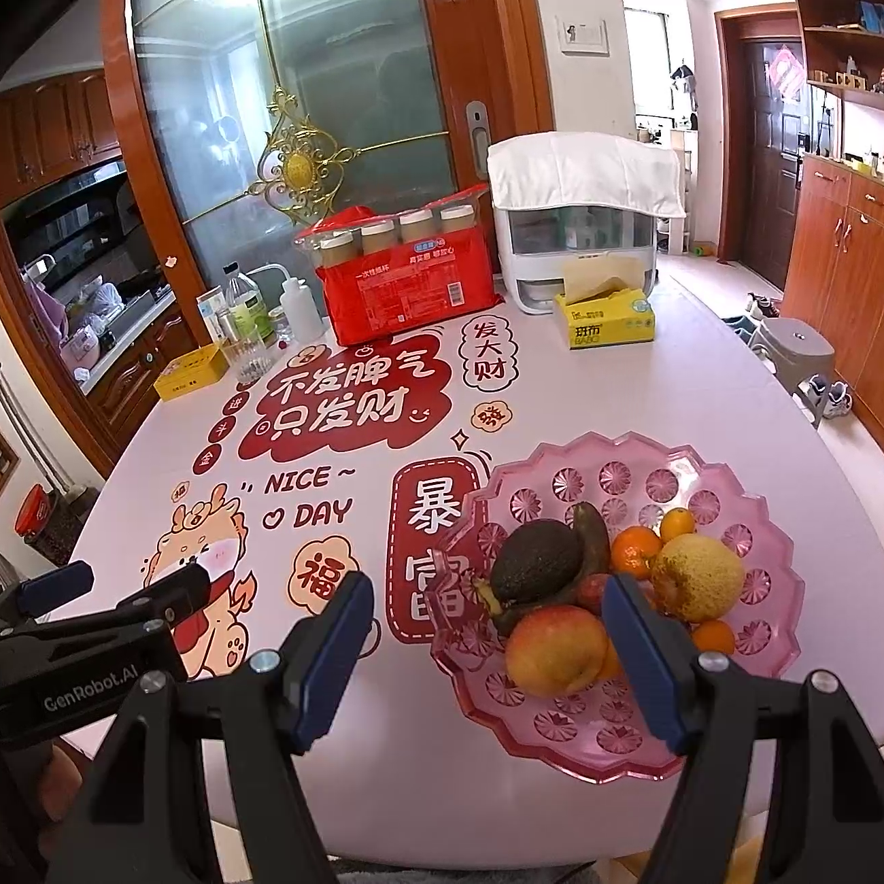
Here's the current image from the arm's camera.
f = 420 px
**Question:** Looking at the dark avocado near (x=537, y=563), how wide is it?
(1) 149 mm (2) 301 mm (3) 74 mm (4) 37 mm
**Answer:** 3

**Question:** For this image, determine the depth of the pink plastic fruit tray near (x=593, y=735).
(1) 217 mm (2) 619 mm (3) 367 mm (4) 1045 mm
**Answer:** 1

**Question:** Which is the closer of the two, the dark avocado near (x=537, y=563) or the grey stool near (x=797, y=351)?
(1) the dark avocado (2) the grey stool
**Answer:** 1

